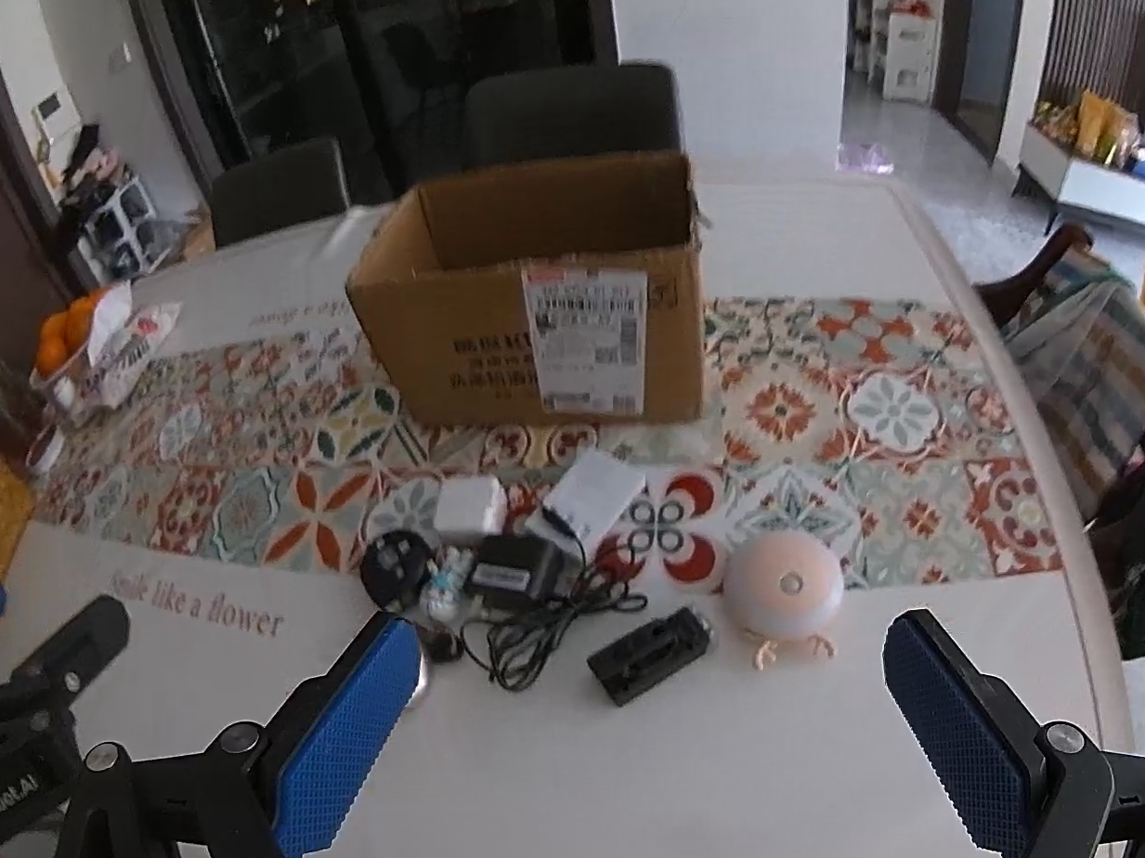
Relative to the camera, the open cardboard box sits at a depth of 34.2 cm.
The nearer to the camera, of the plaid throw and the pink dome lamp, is the pink dome lamp.
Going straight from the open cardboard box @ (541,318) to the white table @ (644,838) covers 30.9 cm.
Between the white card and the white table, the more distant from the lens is the white card.
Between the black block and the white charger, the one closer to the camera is the black block.
